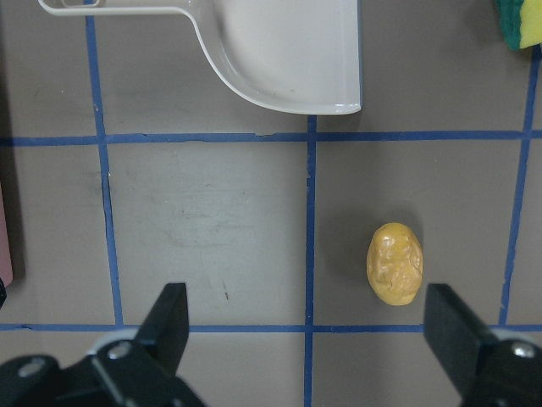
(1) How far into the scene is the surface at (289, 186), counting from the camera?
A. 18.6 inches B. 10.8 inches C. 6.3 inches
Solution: A.
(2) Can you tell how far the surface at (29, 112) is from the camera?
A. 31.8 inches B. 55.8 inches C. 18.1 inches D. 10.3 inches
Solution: C.
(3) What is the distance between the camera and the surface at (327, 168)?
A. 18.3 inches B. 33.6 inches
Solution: A.
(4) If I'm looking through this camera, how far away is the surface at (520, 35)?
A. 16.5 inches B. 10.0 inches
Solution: A.
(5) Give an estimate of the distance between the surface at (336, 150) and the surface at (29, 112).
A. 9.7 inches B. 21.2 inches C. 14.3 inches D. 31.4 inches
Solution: C.
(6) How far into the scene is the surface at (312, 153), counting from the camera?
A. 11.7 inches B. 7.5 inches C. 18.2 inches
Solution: C.
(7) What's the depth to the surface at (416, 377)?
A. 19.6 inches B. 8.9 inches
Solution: A.
